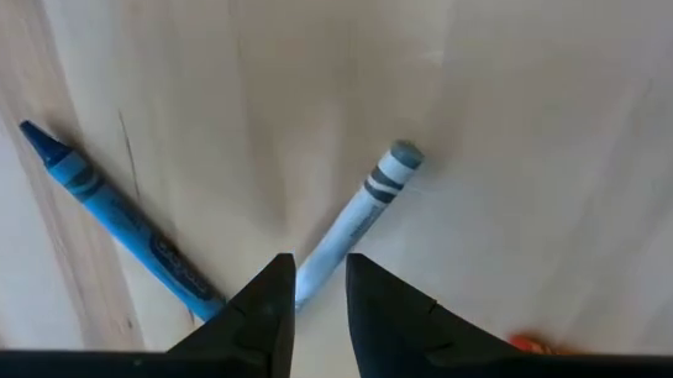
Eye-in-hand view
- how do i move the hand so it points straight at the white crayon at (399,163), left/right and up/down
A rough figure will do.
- right by 2 cm; up by 3 cm
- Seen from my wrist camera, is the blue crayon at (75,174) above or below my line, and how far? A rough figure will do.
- up by 3 cm
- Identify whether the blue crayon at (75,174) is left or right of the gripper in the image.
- left
